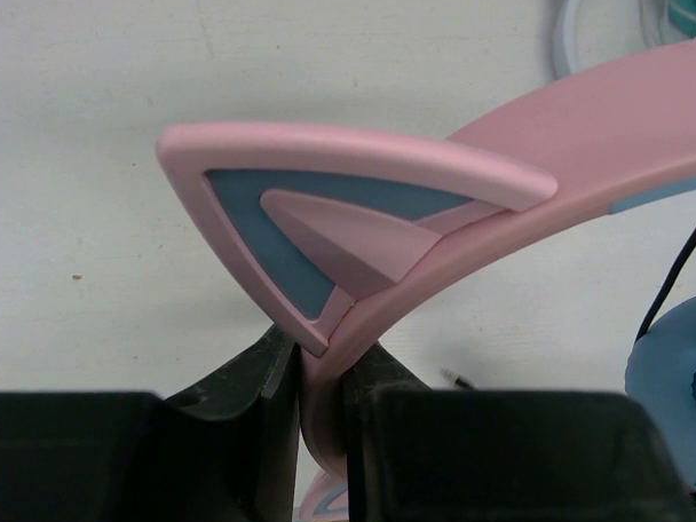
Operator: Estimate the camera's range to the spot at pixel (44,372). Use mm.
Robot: Around 355 mm.
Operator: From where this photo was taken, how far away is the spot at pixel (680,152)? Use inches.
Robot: Close to 2.6 in.
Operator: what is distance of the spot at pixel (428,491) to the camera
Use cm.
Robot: That's 2.9 cm.
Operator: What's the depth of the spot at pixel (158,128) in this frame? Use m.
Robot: Maybe 0.363 m.
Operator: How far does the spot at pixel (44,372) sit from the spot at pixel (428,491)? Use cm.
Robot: Just about 41.8 cm.
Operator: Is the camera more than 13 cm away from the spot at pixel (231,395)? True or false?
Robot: False.
